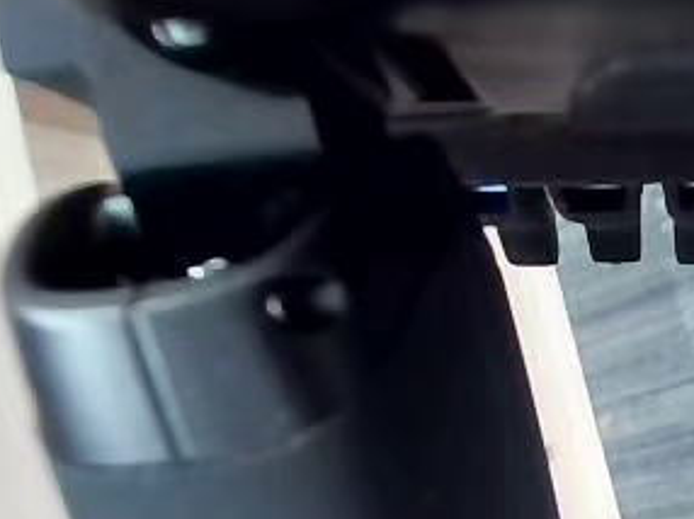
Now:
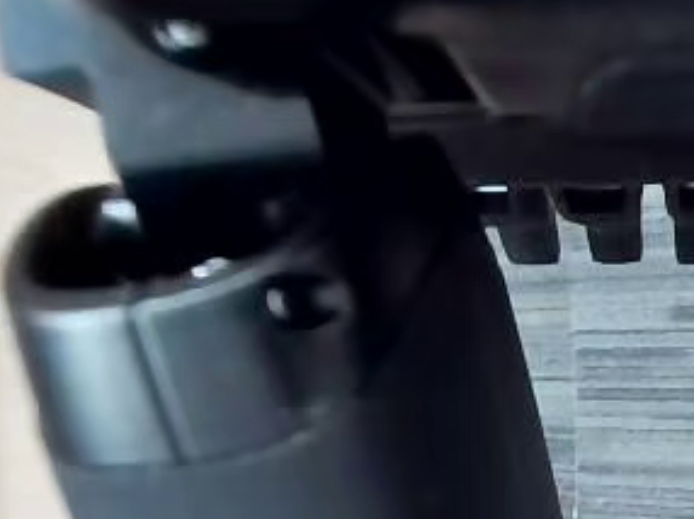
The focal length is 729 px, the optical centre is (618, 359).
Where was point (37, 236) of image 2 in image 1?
on the gripper
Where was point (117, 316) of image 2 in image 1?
on the gripper
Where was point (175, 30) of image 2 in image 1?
on the gripper
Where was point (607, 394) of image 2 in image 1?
out of view
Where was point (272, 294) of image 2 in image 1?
on the gripper
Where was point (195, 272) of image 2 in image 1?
on the gripper
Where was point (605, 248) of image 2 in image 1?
on the gripper
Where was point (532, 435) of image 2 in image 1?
on the gripper
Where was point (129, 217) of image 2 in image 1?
on the gripper
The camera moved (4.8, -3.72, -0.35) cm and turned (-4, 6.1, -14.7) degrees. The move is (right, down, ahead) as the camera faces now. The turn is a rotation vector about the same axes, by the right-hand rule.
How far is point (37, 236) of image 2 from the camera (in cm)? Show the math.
In image 1: it moves with the camera, so can't triangulate
Depth ~ 4.6 cm
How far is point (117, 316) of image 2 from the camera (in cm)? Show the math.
In image 1: it moves with the camera, so can't triangulate
Depth ~ 4.3 cm
